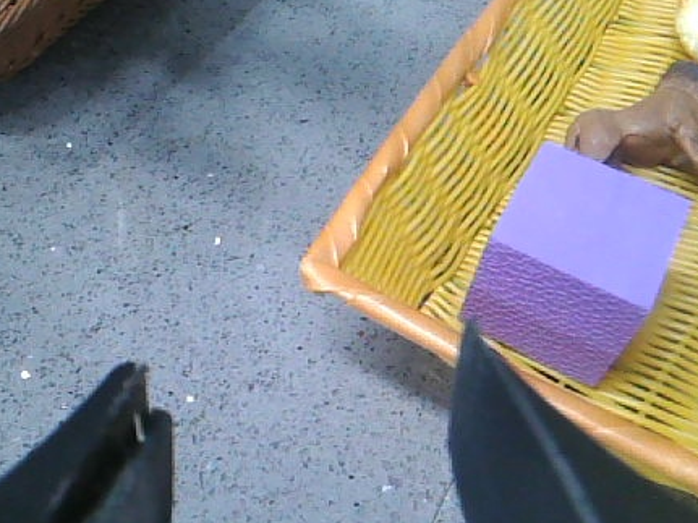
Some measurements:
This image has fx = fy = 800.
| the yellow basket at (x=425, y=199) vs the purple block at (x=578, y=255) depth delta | 4.9 centimetres. |
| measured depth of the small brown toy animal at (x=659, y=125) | 39.1 centimetres. |
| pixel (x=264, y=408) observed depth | 33.9 centimetres. |
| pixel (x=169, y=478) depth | 12.0 centimetres. |
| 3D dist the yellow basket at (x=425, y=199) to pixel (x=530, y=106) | 10.5 centimetres. |
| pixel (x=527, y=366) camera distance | 33.9 centimetres. |
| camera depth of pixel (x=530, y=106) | 41.4 centimetres. |
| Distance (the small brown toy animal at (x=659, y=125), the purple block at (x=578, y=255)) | 12.9 centimetres. |
